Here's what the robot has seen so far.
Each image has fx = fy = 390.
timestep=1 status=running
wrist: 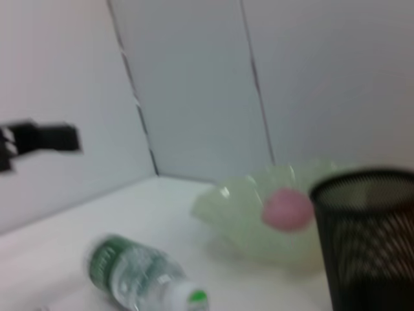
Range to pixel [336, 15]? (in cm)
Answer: 45.7 centimetres.
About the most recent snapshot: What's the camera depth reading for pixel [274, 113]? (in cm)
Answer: 58.4 centimetres.
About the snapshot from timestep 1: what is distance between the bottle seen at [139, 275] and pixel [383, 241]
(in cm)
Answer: 21.0 centimetres.
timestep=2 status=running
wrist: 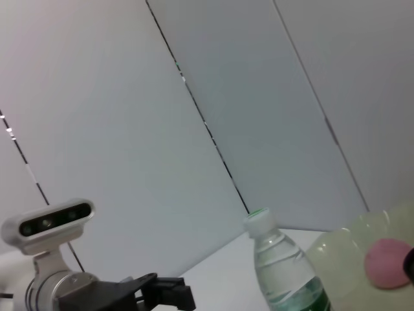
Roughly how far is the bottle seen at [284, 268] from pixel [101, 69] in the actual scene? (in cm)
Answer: 67.8 centimetres.
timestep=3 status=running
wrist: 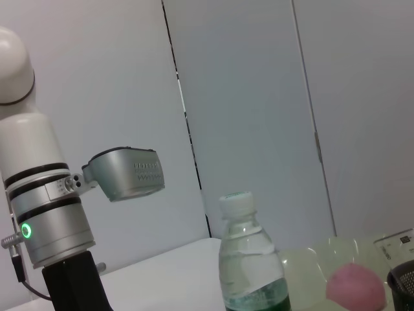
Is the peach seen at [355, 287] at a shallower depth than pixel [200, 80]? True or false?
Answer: True.
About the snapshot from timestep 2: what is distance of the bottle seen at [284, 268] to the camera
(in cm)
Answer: 38.6 centimetres.
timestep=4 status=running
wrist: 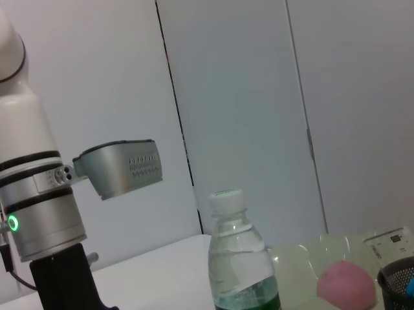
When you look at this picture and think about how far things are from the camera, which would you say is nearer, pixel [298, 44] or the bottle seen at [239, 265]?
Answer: The bottle seen at [239, 265].
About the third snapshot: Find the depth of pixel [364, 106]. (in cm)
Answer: 51.6 centimetres.
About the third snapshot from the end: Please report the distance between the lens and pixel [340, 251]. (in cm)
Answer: 57.3 centimetres.
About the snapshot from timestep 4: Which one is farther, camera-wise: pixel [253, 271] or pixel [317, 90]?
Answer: Pixel [317, 90].
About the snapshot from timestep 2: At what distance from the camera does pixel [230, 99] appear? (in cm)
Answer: 83.1 centimetres.
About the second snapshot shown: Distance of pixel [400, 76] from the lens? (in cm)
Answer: 48.4 centimetres.
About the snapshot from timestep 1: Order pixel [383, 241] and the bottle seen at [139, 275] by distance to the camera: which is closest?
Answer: Pixel [383, 241].
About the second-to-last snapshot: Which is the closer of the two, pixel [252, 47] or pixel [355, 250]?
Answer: Pixel [355, 250].
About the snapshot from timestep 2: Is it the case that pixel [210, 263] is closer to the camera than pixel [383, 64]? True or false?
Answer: False.
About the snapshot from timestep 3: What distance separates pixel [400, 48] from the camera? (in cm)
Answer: 45.9 centimetres.
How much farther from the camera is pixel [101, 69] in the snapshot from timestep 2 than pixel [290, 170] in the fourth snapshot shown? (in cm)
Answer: 25.2 centimetres.
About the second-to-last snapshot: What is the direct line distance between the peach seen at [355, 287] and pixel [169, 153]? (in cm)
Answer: 56.1 centimetres.
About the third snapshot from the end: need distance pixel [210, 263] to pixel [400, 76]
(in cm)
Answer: 57.7 centimetres.
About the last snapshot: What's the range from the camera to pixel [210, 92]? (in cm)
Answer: 79.5 centimetres.
